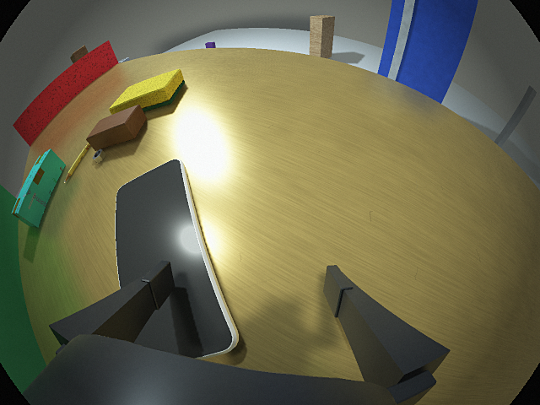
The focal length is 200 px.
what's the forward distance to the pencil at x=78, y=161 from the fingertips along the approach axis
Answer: ~10.3 centimeters
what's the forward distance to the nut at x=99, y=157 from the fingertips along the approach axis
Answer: ~9.1 centimeters
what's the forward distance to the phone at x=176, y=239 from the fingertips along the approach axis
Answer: ~1.9 centimeters
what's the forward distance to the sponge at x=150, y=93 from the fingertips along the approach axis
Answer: ~12.8 centimeters
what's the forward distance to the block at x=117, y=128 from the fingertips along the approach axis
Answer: ~9.1 centimeters
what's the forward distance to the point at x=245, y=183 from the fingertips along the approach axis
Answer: ~5.1 centimeters
